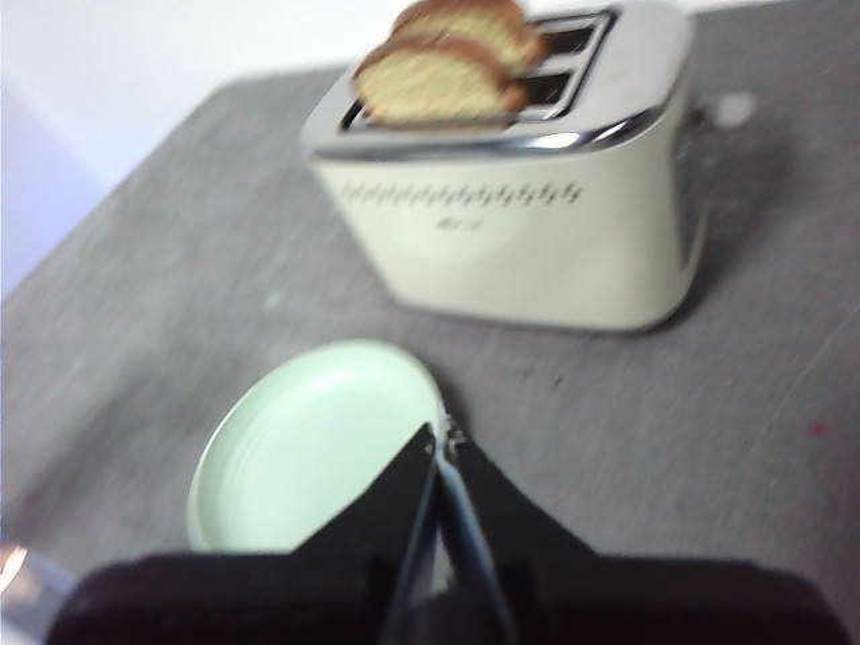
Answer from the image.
<question>The bread @ (425, 77) within 7 in of the fingers' ends? True or false?</question>
<answer>false</answer>
<question>From the fingertips, how would one move along the gripper's axes to arrive at the toaster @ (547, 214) (inches)? Reply in plain English.</question>
<answer>Should be 2.5 in to the right, 0.1 in up and 9.3 in forward.</answer>
<question>Estimate the sideways and vertical offset of the mint-green plate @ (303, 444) from the gripper's line of sight. (in inches) Answer in a sentence.</question>
<answer>Shift it 4.2 in to the left and 7.4 in down.</answer>
<question>Along the tool's pointing axis, how far past the tip is the mint-green plate (inches)? Tell me briefly.</question>
<answer>11.4 in from the fingertips.</answer>
